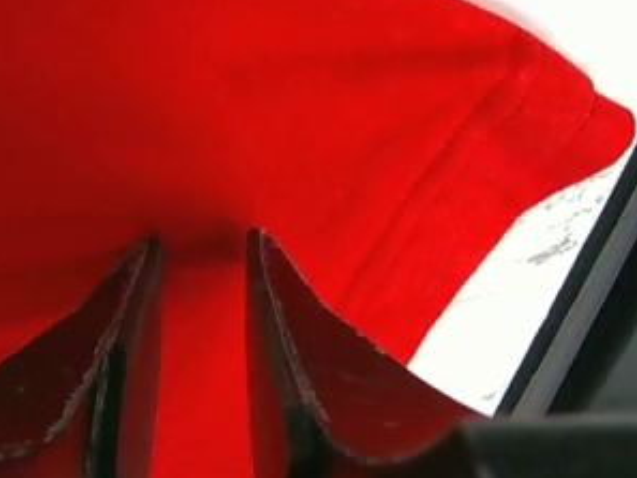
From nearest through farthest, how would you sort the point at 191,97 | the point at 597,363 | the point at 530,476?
the point at 530,476 < the point at 191,97 < the point at 597,363

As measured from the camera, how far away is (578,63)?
0.168 m

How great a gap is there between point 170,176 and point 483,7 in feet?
0.203

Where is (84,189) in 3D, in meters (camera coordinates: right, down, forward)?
(-0.037, -0.008, 0.129)

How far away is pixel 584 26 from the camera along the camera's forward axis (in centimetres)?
16.2

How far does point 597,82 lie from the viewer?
0.175 m

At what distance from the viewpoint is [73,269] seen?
13.7cm

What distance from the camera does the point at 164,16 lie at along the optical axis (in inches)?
4.55

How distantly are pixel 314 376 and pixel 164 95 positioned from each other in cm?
5.4

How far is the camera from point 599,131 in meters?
0.175

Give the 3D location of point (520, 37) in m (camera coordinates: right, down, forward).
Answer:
(0.035, -0.036, 0.151)

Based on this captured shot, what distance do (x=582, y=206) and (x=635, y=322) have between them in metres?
0.062

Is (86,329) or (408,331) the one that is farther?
(408,331)

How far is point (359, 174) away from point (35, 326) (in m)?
0.063

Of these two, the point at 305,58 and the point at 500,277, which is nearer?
the point at 305,58

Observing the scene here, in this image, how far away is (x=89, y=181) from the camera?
0.419ft

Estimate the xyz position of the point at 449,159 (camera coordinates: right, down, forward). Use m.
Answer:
(0.024, -0.015, 0.163)

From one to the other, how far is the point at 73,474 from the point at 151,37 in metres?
0.065

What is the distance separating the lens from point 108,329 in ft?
0.332

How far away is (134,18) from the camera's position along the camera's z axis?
114 millimetres

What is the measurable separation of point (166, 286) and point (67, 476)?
79 mm

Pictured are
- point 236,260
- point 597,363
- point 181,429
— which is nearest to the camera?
point 236,260

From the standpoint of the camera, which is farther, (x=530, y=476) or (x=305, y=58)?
(x=305, y=58)
